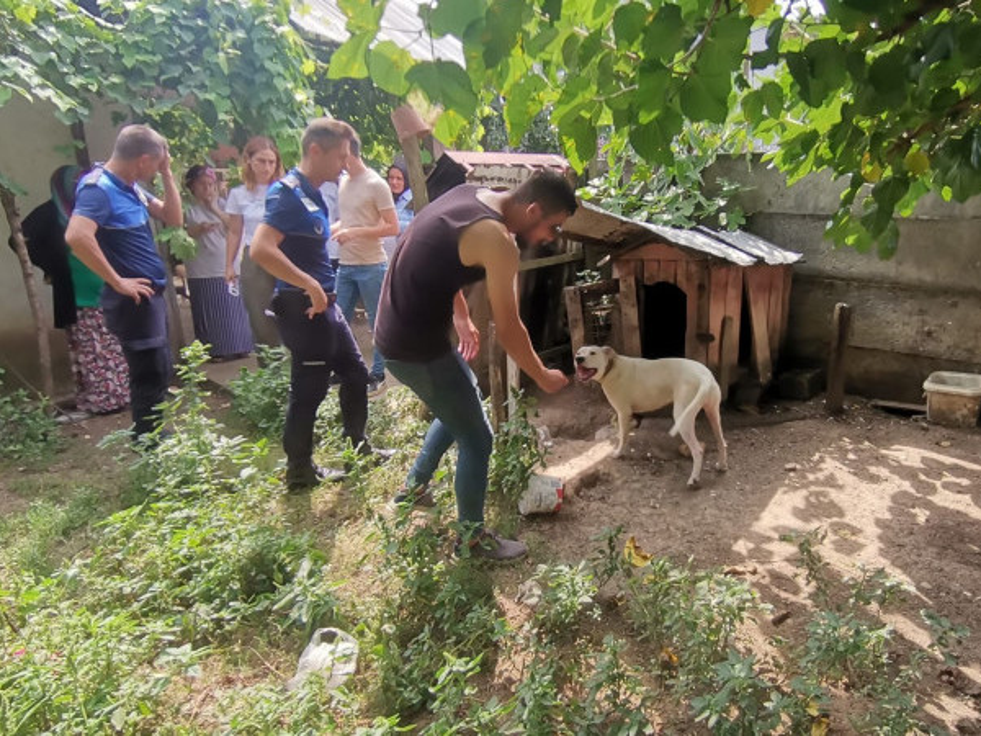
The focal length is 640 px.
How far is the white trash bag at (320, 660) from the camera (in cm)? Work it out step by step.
Endpoints: (287, 688), (356, 639)
Real size ≈ 30.9 cm
Apparent size = sqrt((356 - 287)^2 + (688 - 639)^2) = 85 px
Distance from the camera = focal length * real size / apparent size = 640 * 30.9 / 85 = 232.7 cm
